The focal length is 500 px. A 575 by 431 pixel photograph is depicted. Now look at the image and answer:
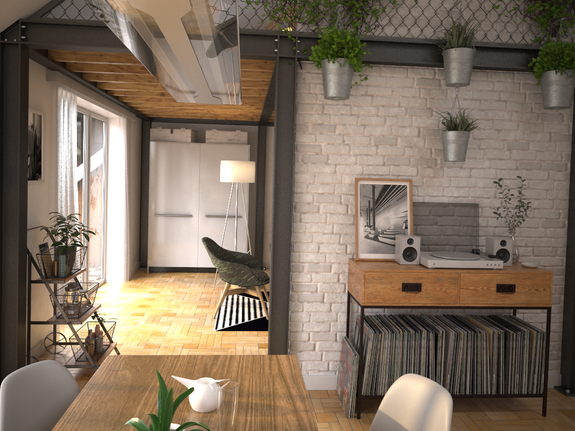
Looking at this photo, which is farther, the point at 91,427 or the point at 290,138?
the point at 290,138

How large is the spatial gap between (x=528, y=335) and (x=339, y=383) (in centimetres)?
129

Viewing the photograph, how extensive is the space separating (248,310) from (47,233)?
252cm

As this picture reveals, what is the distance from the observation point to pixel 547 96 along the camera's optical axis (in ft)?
11.4

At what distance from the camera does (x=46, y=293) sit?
4240 mm

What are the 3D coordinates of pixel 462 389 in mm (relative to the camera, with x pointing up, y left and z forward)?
(-1267, -1141, 3234)

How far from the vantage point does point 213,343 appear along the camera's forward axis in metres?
4.52

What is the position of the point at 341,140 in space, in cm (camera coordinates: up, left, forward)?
(38, -38, 355)

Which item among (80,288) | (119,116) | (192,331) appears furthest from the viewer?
(119,116)

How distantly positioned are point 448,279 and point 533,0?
214 centimetres

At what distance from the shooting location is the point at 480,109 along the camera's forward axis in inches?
143

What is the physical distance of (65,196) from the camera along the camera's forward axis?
14.7 feet

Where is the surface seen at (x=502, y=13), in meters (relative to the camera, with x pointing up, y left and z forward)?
(1.32, -1.56, 3.62)

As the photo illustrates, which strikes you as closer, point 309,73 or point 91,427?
point 91,427

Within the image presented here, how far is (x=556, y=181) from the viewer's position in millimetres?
3702

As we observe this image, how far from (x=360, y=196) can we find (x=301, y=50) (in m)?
1.10

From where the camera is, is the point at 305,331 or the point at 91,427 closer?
the point at 91,427

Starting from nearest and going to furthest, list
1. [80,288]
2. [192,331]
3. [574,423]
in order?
[574,423] → [80,288] → [192,331]

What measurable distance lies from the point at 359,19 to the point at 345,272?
71.1 inches

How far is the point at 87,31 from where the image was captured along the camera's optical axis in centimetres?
333

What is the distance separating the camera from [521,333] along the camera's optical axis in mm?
3259

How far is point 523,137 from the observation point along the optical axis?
367cm

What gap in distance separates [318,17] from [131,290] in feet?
14.6
